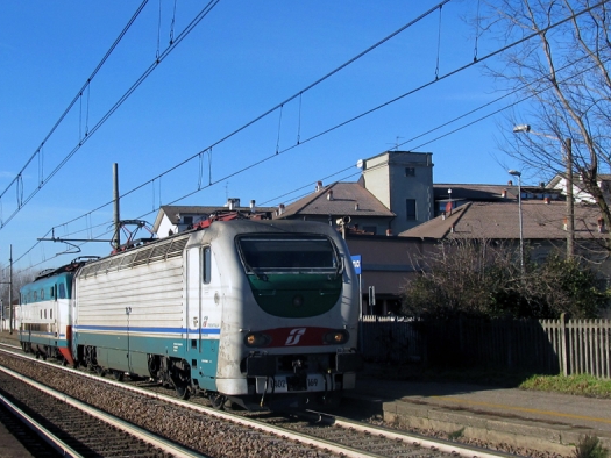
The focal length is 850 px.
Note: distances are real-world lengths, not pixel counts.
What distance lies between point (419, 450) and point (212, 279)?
15.8 feet

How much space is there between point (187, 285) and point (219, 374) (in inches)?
85.1

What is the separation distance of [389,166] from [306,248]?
50310mm

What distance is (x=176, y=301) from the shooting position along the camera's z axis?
1612cm

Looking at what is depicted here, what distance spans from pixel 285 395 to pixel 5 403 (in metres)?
8.12

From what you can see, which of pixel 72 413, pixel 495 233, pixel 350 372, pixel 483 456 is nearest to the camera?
pixel 483 456

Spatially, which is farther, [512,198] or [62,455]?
[512,198]

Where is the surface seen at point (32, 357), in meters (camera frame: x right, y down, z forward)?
(-13.49, 6.35, 42.29)

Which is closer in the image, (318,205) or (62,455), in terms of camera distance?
(62,455)

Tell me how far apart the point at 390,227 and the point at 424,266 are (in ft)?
104

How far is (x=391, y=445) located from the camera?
11.7 meters

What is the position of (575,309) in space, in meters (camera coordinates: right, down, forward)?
(6.95, 2.08, 21.61)

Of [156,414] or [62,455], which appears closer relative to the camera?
[62,455]

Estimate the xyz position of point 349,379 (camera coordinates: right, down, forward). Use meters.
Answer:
(0.77, 2.61, 14.64)

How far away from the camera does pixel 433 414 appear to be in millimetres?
13081

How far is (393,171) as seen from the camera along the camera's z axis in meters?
64.8

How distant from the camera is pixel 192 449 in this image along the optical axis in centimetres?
1218

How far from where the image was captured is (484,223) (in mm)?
43204

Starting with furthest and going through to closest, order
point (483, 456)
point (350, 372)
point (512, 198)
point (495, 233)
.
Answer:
1. point (512, 198)
2. point (495, 233)
3. point (350, 372)
4. point (483, 456)

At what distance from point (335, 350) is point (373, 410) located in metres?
1.73

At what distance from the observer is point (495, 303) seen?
2125 centimetres

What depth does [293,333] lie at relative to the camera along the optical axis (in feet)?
45.8

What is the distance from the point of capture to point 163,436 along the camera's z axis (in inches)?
531
